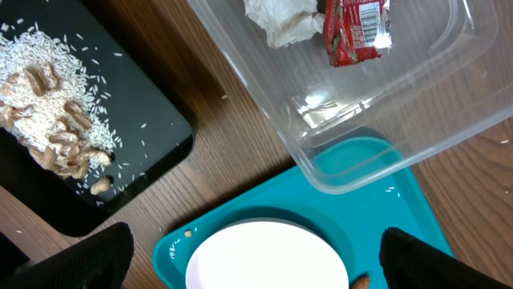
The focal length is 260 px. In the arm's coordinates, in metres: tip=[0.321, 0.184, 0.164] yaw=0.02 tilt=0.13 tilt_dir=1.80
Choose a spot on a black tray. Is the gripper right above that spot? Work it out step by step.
Black tray: pixel (138, 105)
Spot straight below the gripper: (261, 122)
Error right in the picture ≈ -0.120 m
Error up in the picture ≈ 0.014 m
Picture right, in the arm's axes = (cos(yaw), sin(yaw)) = (cos(0.02), sin(0.02)) = (1.000, 0.020)
Picture up, in the arm's axes = (-sin(yaw), cos(yaw)) = (-0.020, 1.000)
Move = error right * picture right + error up * picture up = -0.120 * (1.000, 0.020) + 0.014 * (-0.020, 1.000) = (-0.120, 0.012) m
New position = tip + move = (0.321, 0.184) + (-0.120, 0.012) = (0.201, 0.196) m
Distance to move = sqrt((-0.120)^2 + 0.012^2) = 0.121 m
Lined up (within 0.02 m)? 0.121 >= 0.02, so no
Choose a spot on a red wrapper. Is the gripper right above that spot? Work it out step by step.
Red wrapper: pixel (357, 25)
Spot straight below the gripper: (261, 122)
Error right in the picture ≈ 0.073 m
Error up in the picture ≈ 0.086 m
Picture right, in the arm's axes = (cos(yaw), sin(yaw)) = (cos(0.02), sin(0.02)) = (1.000, 0.020)
Picture up, in the arm's axes = (-sin(yaw), cos(yaw)) = (-0.020, 1.000)
Move = error right * picture right + error up * picture up = 0.073 * (1.000, 0.020) + 0.086 * (-0.020, 1.000) = (0.071, 0.087) m
New position = tip + move = (0.321, 0.184) + (0.071, 0.087) = (0.392, 0.271) m
Distance to move = sqrt(0.071^2 + 0.087^2) = 0.112 m
Lined up (within 0.02 m)? 0.112 >= 0.02, so no
